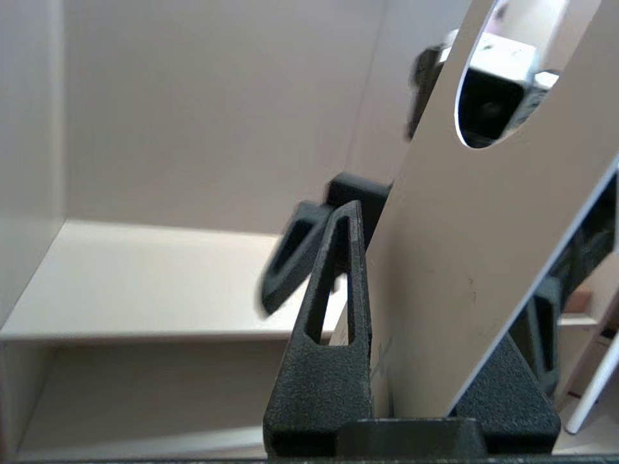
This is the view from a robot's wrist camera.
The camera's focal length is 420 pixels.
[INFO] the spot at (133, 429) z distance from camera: 102.2 centimetres
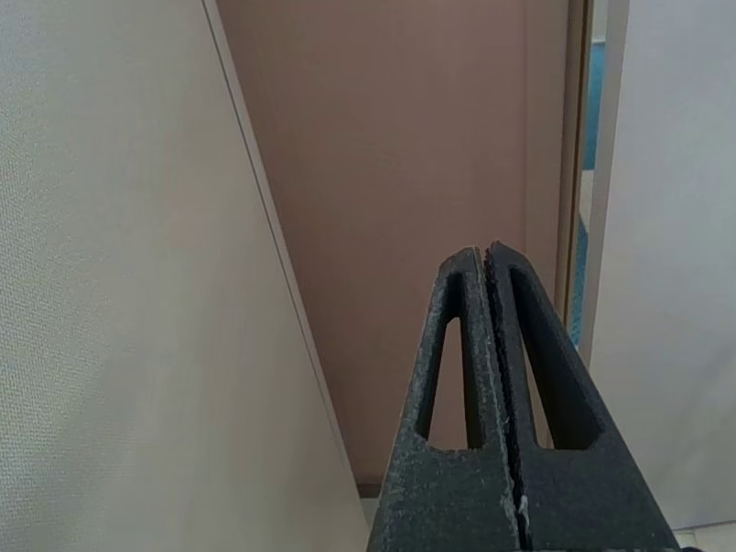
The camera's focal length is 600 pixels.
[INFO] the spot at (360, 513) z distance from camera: 86.5 centimetres
